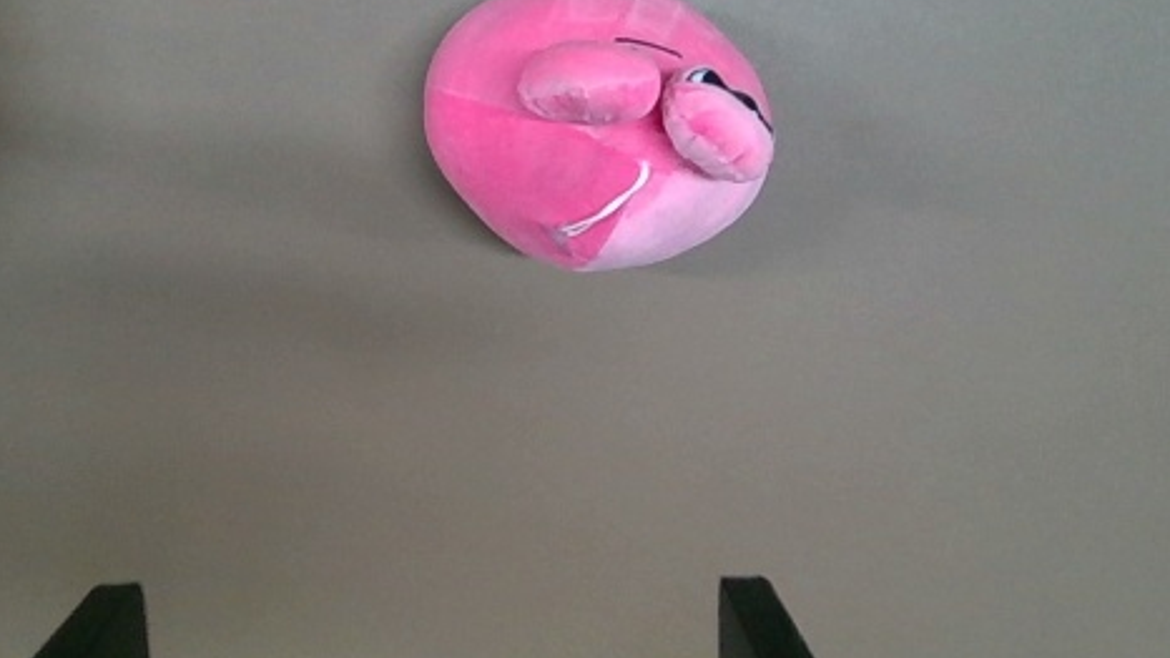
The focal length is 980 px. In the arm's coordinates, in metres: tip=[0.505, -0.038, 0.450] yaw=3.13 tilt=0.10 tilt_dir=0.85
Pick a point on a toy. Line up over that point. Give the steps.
Toy: pixel (601, 129)
Where the gripper would land: (516, 229)
Gap right in the image ≈ 0.041 m
Gap up in the image ≈ 0.055 m
Image right, in the arm's axes = (cos(yaw), sin(yaw)) = (cos(3.13), sin(3.13)) = (-1.000, 0.012)
Image up, in the arm's axes = (-sin(yaw), cos(yaw)) = (-0.012, -1.000)
Move = gap right · image right + gap up · image up = 0.041 · (-1.000, 0.012) + 0.055 · (-0.012, -1.000) = (-0.042, -0.055) m
Goal = tip + move = (0.505, -0.038) + (-0.042, -0.055) = (0.463, -0.093) m
Length of the move = √((-0.042)² + (-0.055)²) = 0.069 m
Lined up already (within 0.02 m)? 0.069 ≥ 0.02, so no
